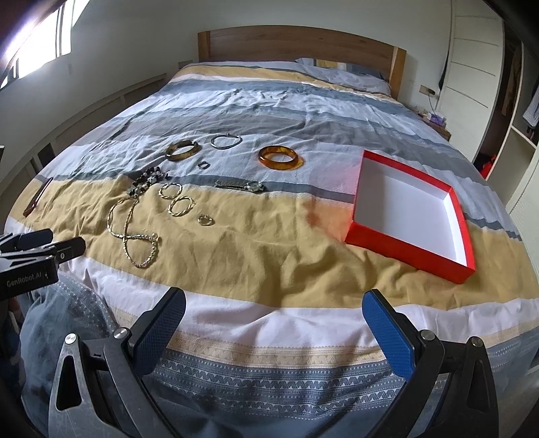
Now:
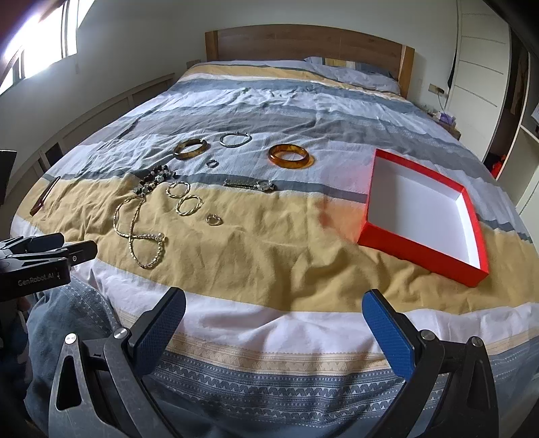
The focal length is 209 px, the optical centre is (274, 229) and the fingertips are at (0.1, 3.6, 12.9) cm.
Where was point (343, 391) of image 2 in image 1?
[333, 384]
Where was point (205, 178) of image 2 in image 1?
[196, 179]
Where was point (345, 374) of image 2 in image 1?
[334, 367]
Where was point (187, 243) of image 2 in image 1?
[180, 243]
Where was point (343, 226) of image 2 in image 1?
[330, 226]
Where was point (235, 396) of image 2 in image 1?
[229, 390]
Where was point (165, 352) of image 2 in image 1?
[163, 351]
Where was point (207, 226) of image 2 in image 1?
[199, 226]
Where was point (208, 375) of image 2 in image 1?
[202, 369]
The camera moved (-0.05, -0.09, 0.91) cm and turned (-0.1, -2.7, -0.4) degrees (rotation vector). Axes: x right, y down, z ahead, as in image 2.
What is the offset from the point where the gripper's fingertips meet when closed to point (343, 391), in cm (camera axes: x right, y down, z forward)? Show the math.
In image 1: (333, 384)
Lens distortion: too large to triangulate
Depth ≈ 12.4 cm
Right of the camera ≈ 5.7 cm
Down from the camera ≈ 13.2 cm
Offset = (right, down, depth) − fingertips = (5.7, 13.2, 12.4) − (0.1, 3.6, 12.9) = (5.6, 9.6, -0.5) cm
Would the fingertips close on that exact spot? no
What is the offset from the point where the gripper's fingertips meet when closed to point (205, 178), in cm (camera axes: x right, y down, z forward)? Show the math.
In image 1: (196, 179)
Lens distortion: small
With the camera's turn undone = (196, 179) rotated by (0.1, 2.7, 0.4) degrees = (207, 179)
Shift in x = 207 − 205 = 2 px, too small to triangulate
Depth ≈ 31.6 cm
Right of the camera ≈ -11.1 cm
Down from the camera ≈ -8.2 cm
Offset = (right, down, depth) − fingertips = (-11.1, -8.2, 31.6) − (0.1, 3.6, 12.9) = (-11.2, -11.8, 18.7) cm
Would the fingertips close on that exact spot? no
